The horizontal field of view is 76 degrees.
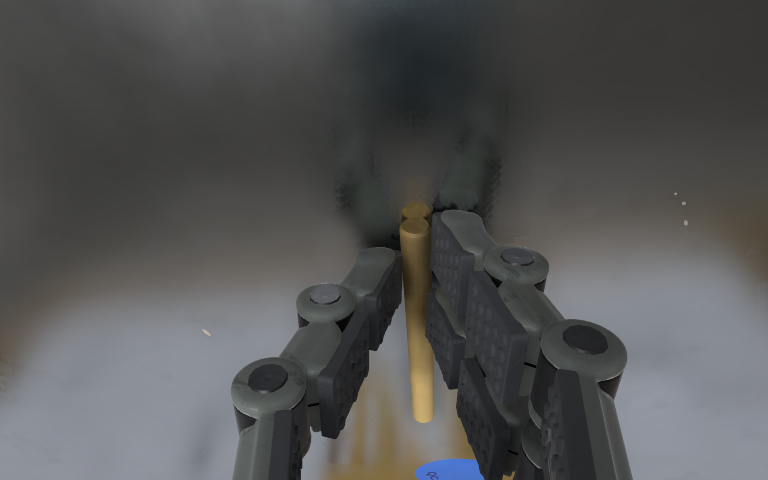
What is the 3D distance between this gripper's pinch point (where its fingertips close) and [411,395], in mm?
68

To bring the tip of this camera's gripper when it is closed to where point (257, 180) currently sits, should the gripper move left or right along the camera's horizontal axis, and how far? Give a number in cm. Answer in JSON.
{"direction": "left", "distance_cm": 4.5}

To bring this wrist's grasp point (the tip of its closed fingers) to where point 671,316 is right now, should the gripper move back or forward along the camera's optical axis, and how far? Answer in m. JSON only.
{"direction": "forward", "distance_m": 0.021}

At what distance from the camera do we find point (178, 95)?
0.402 ft

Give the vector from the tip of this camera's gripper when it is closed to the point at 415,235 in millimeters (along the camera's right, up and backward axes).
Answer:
(0, 16, 8)

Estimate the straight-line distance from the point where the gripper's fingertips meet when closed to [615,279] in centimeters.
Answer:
6.5

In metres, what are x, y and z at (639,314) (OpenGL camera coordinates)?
(0.086, -0.025, -0.166)

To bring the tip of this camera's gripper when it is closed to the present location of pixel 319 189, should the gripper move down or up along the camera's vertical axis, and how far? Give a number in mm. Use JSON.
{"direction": "up", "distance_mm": 29}

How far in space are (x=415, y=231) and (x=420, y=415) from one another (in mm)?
94

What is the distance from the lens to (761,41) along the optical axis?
0.353ft

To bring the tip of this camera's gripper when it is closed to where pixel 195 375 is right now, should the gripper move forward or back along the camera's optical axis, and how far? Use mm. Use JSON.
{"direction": "forward", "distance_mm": 58}

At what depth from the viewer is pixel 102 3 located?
4.30 inches

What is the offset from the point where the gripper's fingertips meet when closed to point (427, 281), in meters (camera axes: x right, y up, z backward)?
(0.004, 0.002, -0.005)

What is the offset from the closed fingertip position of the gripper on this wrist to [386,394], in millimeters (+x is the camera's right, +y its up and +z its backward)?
(-8, -50, -60)

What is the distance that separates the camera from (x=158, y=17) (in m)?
0.111

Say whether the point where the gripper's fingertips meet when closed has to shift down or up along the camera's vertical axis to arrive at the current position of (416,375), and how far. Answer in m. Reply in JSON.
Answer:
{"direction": "down", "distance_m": 0.035}

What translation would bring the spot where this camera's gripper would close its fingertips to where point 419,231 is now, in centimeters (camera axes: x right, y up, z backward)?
(0.1, 1.7, 0.7)

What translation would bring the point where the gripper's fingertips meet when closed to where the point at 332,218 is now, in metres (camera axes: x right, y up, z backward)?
(-0.025, 0.021, -0.001)
